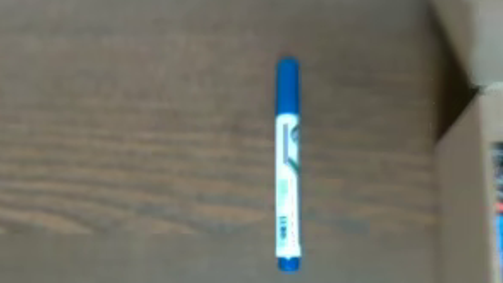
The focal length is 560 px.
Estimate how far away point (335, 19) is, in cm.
38.3
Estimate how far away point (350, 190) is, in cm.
36.5
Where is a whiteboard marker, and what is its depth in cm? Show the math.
Pixel: (289, 241)
Opposite edges: (286, 58), (288, 271)
Size in pixels = √((288 − 286)² + (271 − 58)²) = 213 px
True size ≈ 14.3 cm
Depth = focal length × true size ÷ size in pixels = 560 × 14.3 ÷ 213 = 37.6 cm
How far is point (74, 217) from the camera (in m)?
0.375
